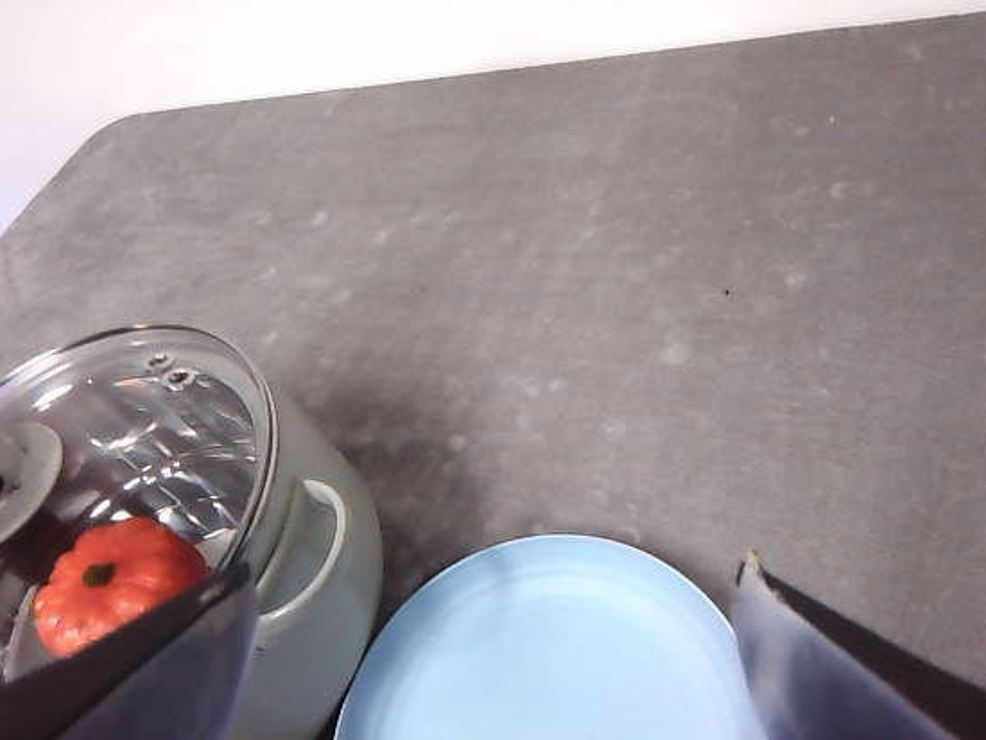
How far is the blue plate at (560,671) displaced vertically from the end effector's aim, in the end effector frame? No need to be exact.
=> down by 184 mm
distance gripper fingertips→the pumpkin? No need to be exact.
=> roughly 314 mm
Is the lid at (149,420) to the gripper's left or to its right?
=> left
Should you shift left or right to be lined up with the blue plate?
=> right
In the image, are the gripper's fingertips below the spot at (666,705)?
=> no
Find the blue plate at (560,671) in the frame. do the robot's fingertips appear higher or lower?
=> higher
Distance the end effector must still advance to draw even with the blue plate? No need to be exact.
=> roughly 213 mm
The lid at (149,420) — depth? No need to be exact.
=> roughly 457 mm
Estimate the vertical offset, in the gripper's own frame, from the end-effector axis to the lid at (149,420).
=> down by 89 mm
